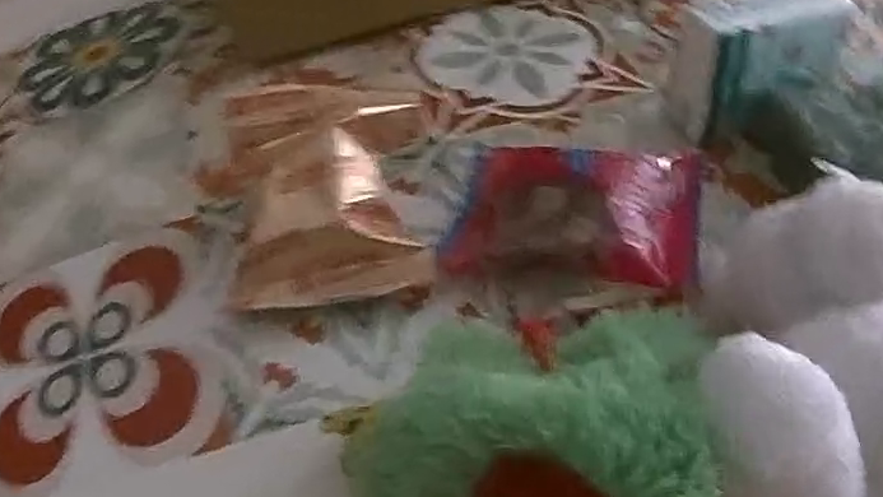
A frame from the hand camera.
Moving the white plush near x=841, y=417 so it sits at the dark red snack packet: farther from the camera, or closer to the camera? farther
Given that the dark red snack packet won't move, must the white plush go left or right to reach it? left
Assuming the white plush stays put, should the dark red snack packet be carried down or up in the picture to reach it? down
